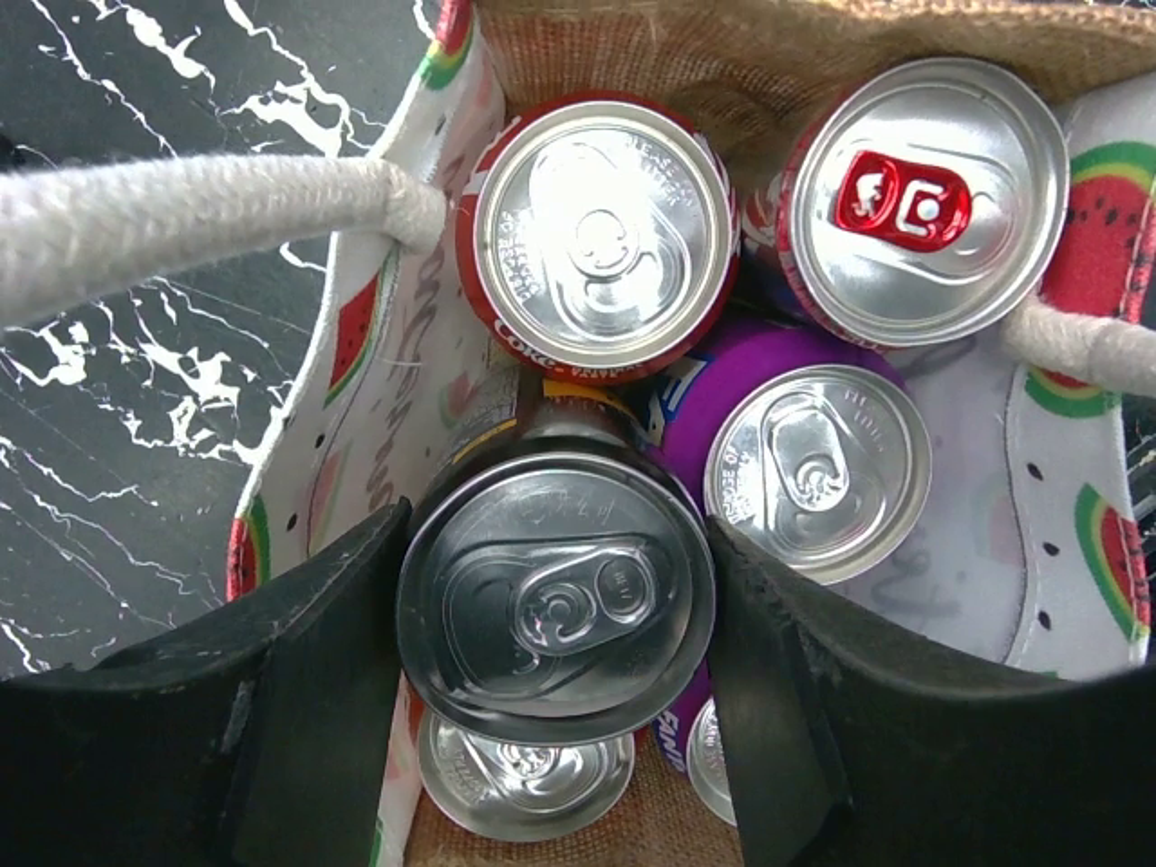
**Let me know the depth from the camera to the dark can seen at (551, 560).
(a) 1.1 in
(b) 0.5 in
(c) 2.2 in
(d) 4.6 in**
(d)

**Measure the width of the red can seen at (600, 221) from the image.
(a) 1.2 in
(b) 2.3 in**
(b)

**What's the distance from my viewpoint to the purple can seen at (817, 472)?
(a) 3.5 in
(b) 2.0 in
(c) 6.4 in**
(c)

